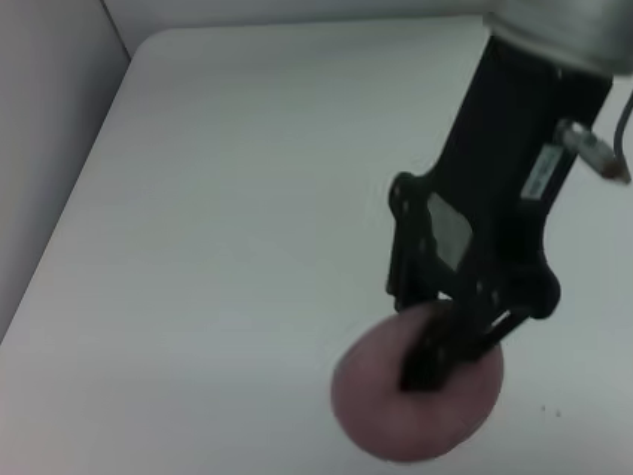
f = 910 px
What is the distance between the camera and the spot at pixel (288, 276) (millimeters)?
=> 609
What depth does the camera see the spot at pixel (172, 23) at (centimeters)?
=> 84.0
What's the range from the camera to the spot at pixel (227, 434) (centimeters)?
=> 54.2
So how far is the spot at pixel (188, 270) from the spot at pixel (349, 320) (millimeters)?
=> 122
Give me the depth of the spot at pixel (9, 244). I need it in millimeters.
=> 674
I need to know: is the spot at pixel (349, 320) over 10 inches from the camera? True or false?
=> True.
